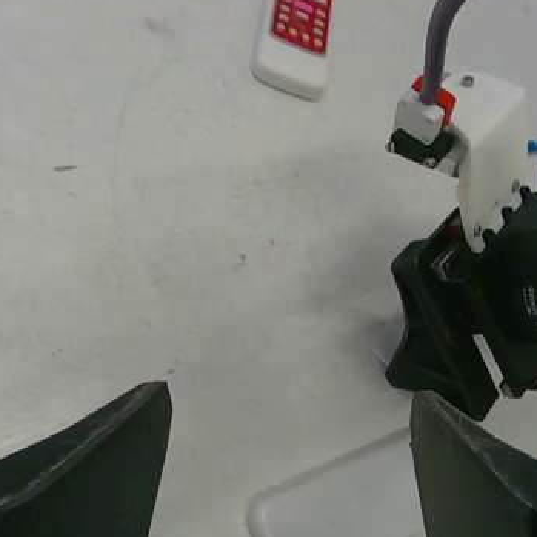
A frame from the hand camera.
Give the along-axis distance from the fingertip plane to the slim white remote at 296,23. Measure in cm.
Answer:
Close to 35.5 cm.
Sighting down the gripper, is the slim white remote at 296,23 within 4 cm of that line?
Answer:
No.
